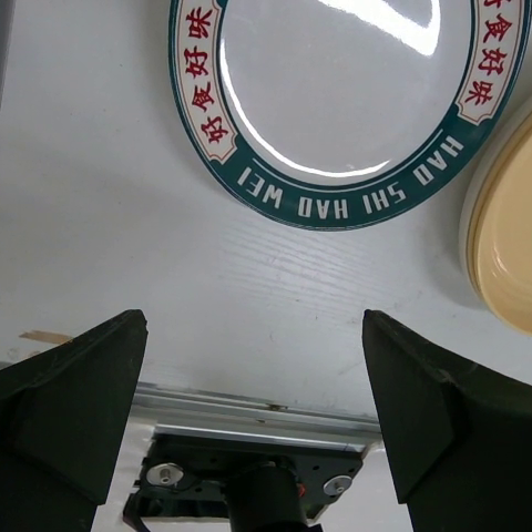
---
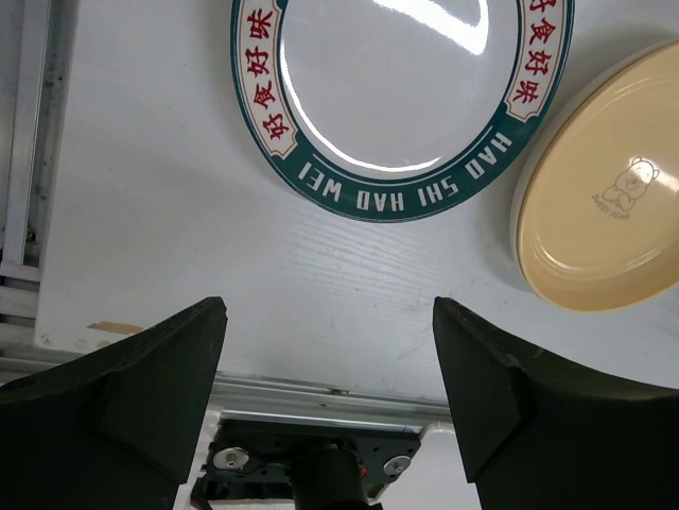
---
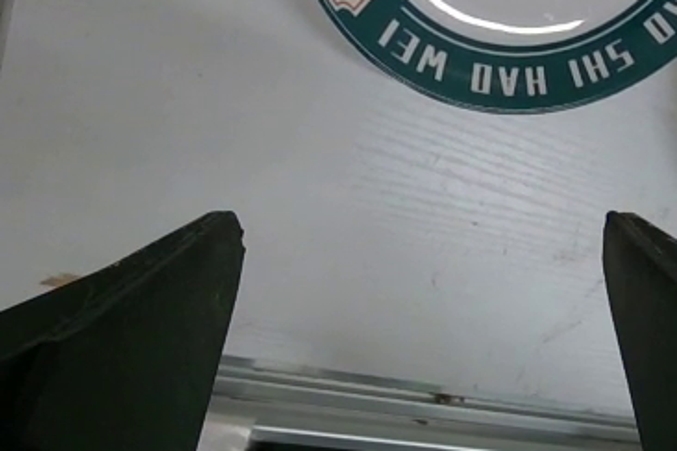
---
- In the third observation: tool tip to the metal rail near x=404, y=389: 9.3 inches.
